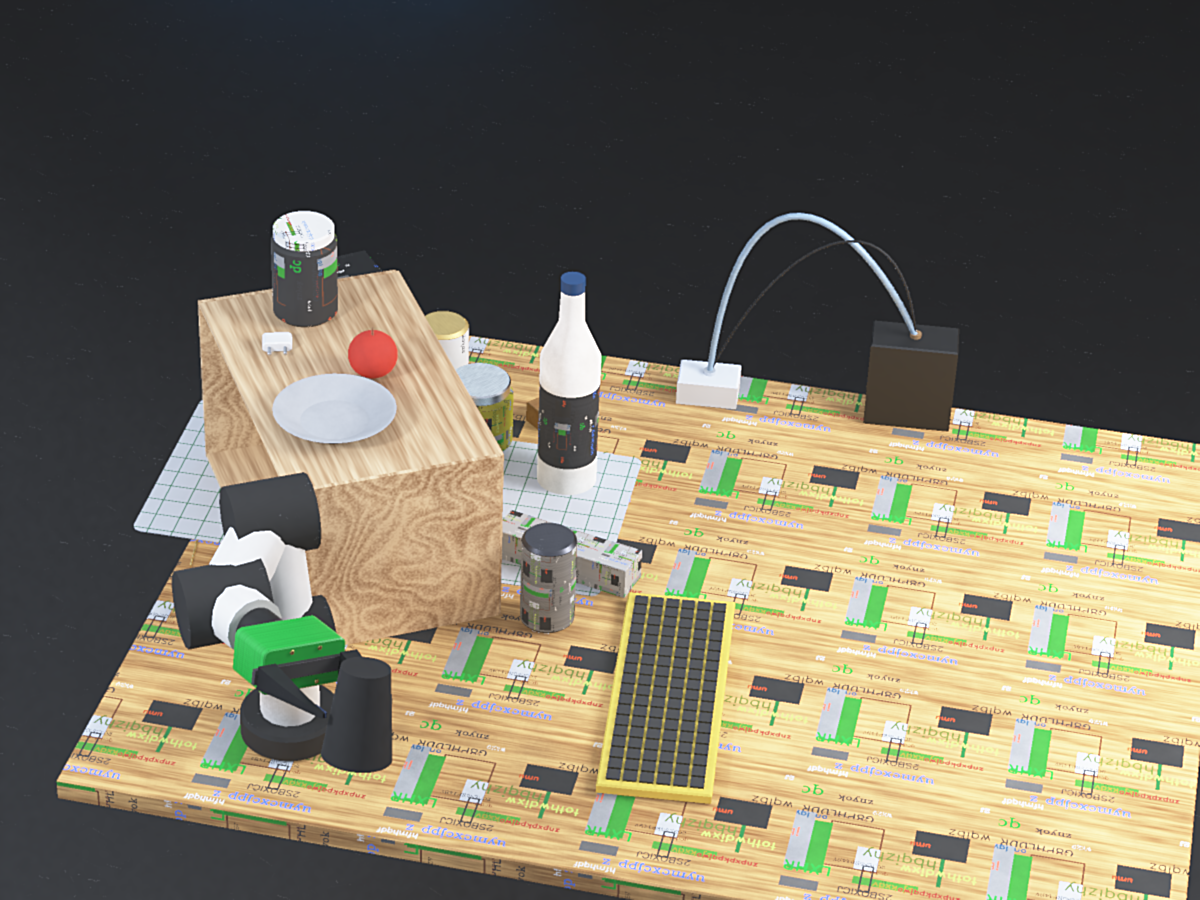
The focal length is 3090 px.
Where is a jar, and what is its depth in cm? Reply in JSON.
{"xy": [304, 269], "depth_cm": 374.3}
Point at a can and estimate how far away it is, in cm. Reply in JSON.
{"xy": [548, 577], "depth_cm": 364.4}
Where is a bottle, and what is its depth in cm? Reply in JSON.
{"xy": [569, 398], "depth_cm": 384.3}
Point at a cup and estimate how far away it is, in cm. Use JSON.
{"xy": [360, 718], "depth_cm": 313.4}
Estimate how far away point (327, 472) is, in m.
3.548
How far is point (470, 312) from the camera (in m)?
5.547
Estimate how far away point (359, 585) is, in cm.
362.0
